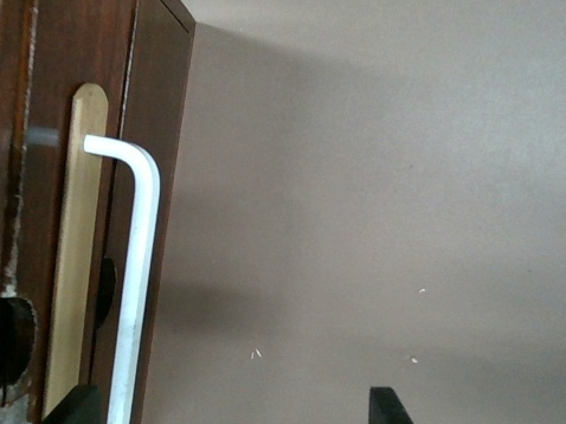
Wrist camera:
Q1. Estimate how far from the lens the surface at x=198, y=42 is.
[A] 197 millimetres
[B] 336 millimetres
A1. B

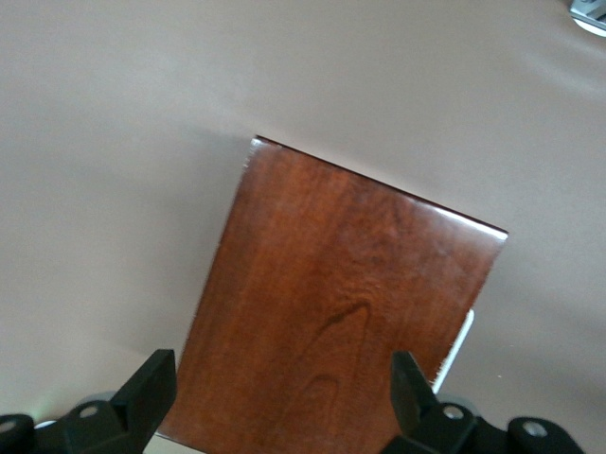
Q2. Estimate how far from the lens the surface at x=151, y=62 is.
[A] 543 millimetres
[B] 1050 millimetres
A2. A

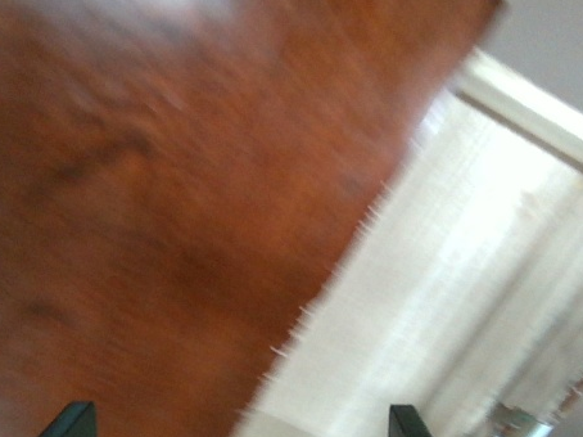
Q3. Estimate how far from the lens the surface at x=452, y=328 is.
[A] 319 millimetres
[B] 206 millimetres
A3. A

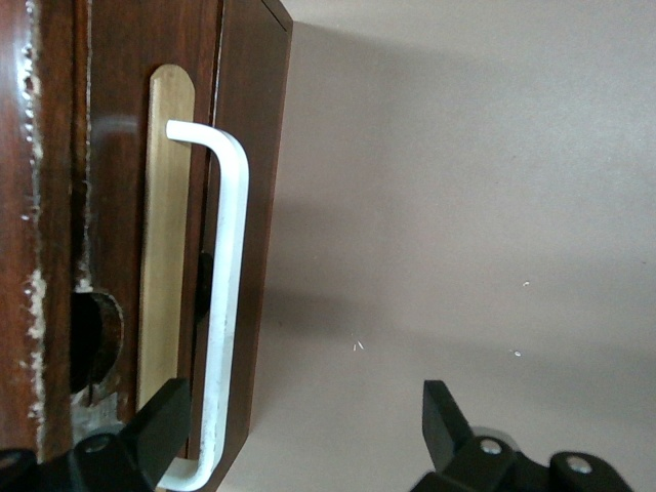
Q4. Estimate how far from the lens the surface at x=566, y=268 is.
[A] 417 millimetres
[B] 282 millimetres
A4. B

